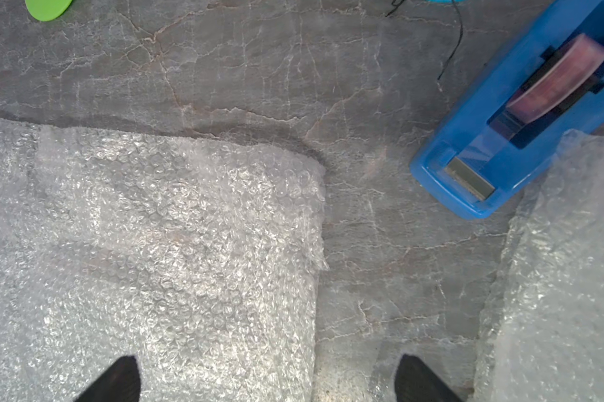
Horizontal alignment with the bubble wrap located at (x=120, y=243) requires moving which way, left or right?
Left.

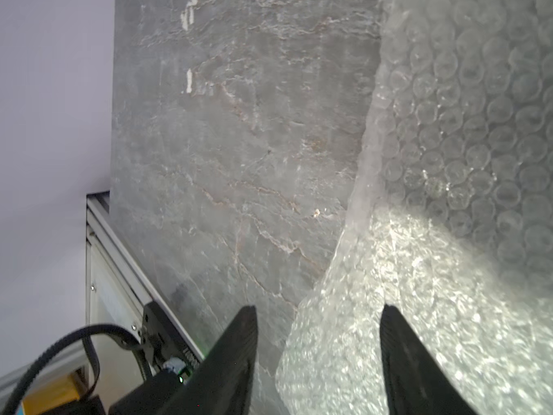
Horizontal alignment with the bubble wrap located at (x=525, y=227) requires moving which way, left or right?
Right.

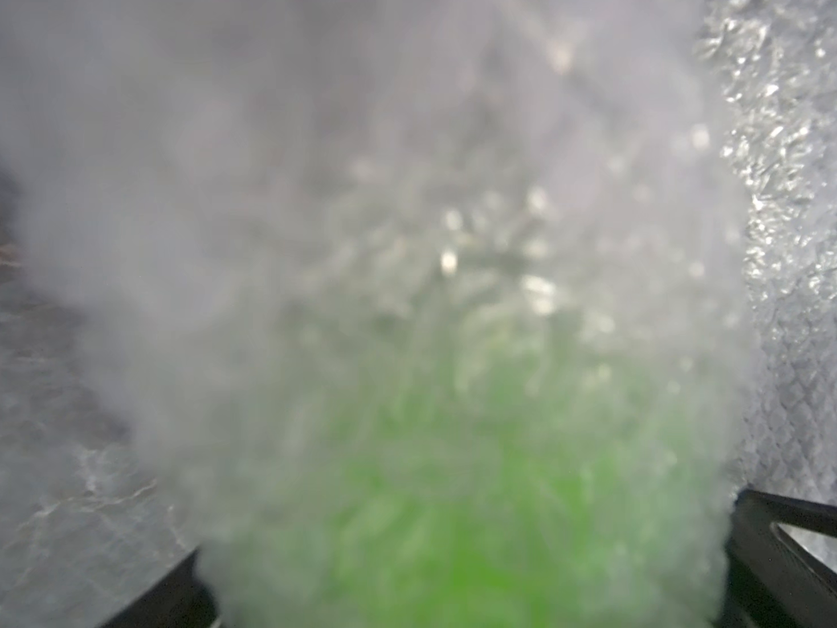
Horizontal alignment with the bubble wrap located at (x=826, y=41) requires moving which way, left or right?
Right.

